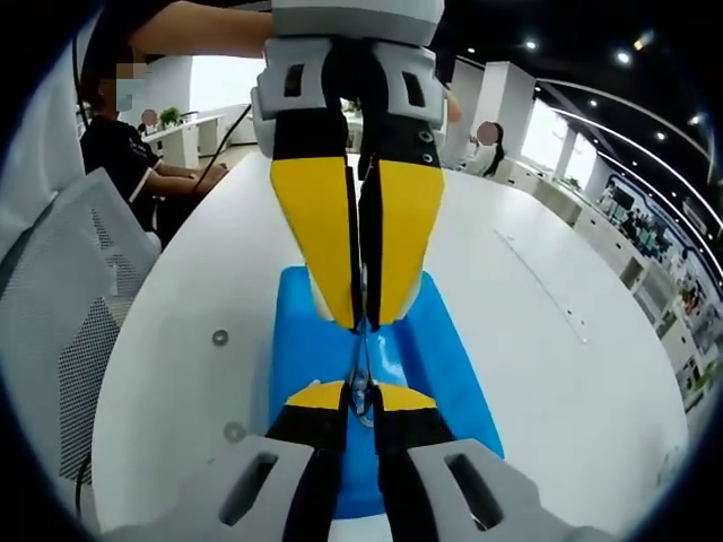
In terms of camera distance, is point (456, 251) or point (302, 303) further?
point (456, 251)

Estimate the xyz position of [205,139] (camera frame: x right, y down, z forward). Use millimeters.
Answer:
(-2689, -2321, 2887)

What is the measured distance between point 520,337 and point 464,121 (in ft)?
15.757

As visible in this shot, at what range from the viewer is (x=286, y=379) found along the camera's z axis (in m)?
0.152

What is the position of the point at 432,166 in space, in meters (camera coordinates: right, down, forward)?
(0.021, -0.034, 0.066)

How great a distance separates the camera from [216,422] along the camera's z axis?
0.400 feet

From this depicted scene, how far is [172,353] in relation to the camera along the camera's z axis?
15.0 centimetres

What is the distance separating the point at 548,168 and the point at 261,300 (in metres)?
5.866

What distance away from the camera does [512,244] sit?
1.325 feet

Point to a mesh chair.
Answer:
(58, 294)

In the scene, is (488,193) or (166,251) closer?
(166,251)

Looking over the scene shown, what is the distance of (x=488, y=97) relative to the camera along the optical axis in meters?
2.923

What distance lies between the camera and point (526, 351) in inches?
8.36

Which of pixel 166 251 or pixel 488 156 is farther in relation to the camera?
pixel 488 156

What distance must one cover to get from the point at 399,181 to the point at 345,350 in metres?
0.155

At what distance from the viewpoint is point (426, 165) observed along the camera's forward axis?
0.066 meters

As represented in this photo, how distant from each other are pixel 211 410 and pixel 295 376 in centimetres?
7.3

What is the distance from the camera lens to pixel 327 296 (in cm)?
6.4
